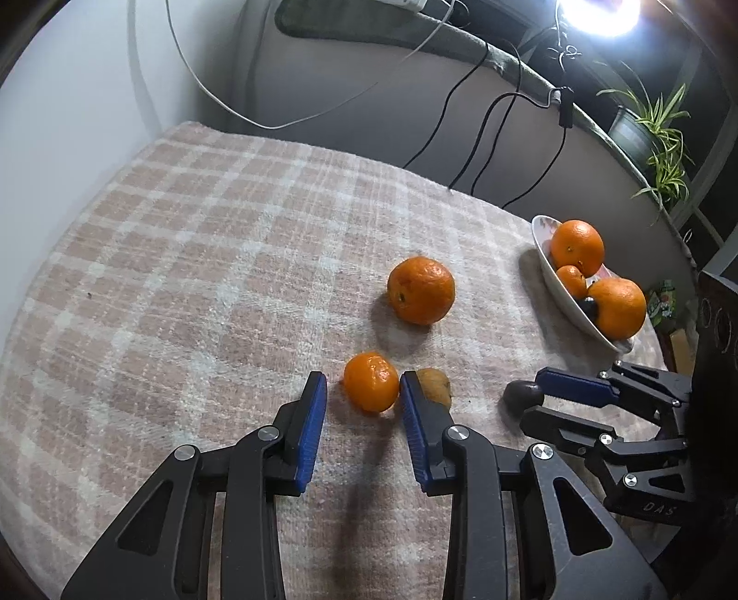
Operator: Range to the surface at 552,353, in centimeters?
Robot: approximately 19.1 cm
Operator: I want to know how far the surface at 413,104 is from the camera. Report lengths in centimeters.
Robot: approximately 33.0 cm
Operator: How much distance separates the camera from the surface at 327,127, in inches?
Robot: approximately 14.4 in
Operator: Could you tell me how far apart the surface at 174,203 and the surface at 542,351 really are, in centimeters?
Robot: approximately 29.7 cm
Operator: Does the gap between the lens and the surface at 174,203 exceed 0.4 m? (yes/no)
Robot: no
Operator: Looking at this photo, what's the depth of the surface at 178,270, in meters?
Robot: approximately 0.135 m
